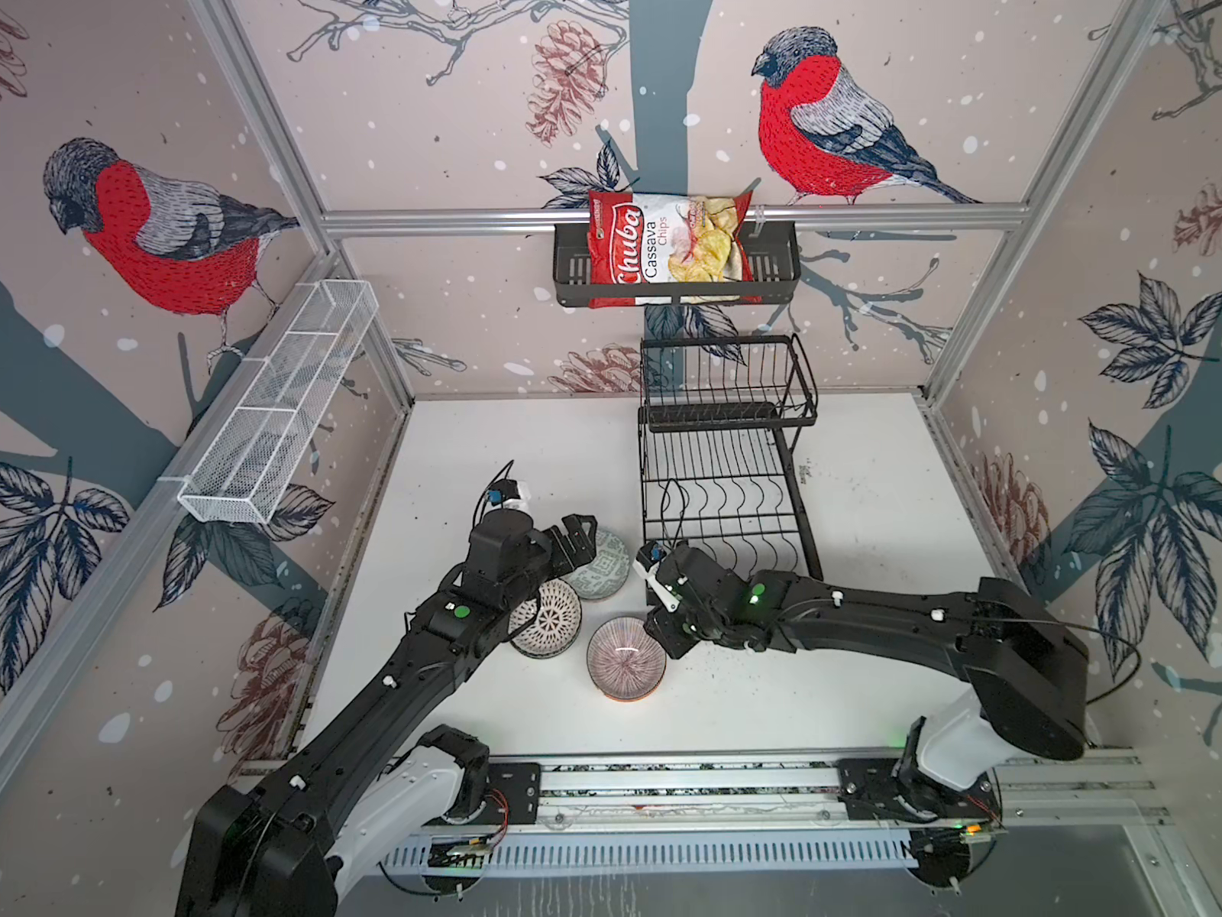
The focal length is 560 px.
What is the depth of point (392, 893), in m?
0.684
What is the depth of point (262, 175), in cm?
84.9
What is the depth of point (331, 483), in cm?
100.2
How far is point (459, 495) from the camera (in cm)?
107.3
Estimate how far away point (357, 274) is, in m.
1.035
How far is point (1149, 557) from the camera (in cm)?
74.2
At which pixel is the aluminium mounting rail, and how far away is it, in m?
(1113, 789), 0.760 m
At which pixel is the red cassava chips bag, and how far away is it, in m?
(634, 238), 0.883 m
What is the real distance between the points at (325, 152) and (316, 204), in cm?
8.2
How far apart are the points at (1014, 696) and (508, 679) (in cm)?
64.9
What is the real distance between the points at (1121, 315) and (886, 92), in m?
0.462
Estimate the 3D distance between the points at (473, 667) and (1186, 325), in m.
0.922
